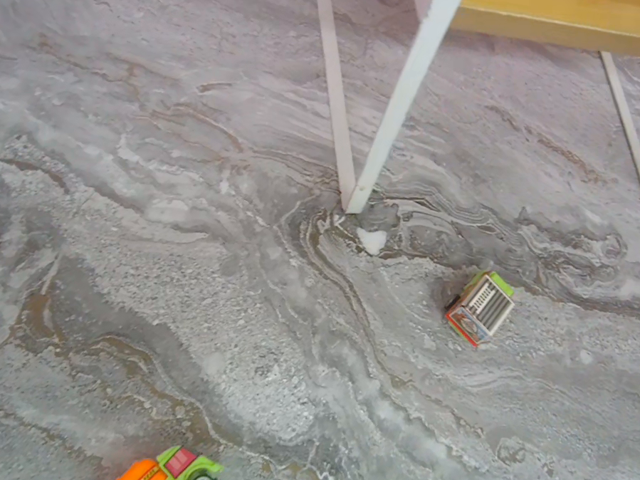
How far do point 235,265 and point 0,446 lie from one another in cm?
14.0

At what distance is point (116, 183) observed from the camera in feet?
1.025

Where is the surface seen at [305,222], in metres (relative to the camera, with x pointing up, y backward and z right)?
(0.010, -0.326, -0.007)

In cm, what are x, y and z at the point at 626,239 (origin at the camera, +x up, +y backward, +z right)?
(0.1, -37.5, 26.1)

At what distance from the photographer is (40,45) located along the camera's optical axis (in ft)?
1.113

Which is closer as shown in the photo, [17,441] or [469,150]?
[17,441]

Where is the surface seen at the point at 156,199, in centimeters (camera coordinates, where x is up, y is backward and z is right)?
(2.2, -31.3, -9.6)

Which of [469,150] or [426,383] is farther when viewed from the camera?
[469,150]

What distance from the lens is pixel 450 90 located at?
396 millimetres

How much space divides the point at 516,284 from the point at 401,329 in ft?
0.329

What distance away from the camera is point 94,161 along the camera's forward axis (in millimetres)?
316

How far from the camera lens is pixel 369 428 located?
0.281 metres

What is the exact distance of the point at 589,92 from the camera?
1.418 feet

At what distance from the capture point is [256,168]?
0.335 meters

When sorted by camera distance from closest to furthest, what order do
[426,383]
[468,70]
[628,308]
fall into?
[426,383] < [628,308] < [468,70]

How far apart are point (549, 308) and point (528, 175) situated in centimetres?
10.7

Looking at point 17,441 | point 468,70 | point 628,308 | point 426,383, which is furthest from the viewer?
point 468,70

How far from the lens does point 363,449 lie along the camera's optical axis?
0.904ft

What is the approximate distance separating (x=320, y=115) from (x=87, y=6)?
16.6 cm

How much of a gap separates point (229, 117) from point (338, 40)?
11.3 cm

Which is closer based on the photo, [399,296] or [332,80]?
[399,296]

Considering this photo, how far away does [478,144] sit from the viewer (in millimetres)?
381

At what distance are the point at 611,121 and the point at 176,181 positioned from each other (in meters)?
0.384
